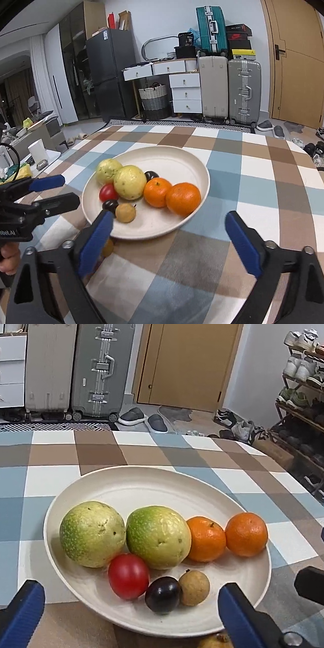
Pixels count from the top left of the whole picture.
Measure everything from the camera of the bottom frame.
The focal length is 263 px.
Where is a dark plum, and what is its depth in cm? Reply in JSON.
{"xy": [163, 595], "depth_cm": 19.4}
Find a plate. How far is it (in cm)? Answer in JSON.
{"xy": [234, 572], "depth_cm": 25.4}
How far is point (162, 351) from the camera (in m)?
2.442
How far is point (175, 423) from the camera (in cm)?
247.4
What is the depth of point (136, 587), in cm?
20.0
